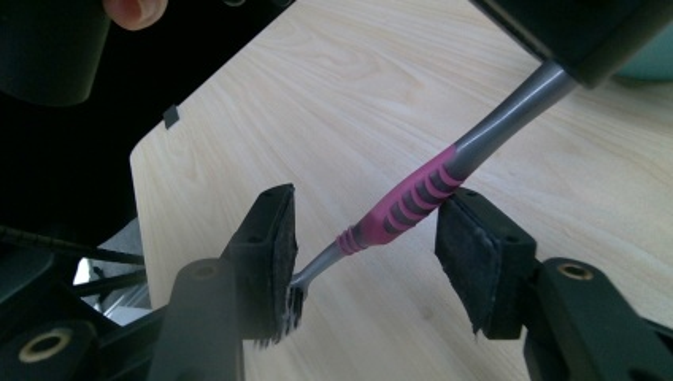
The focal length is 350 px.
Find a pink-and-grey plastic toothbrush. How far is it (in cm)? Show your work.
Location: (424, 189)
Edge pixels: (407, 178), (433, 208)
Apparent size = sqrt((433 - 407)^2 + (208 - 178)^2) = 40 px
Physical size: about 1.1 cm
Depth = focal length * physical size / apparent size = 350 * 1.1 / 40 = 9.6 cm
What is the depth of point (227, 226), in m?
0.262
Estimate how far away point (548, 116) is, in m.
0.187
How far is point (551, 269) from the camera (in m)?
0.065
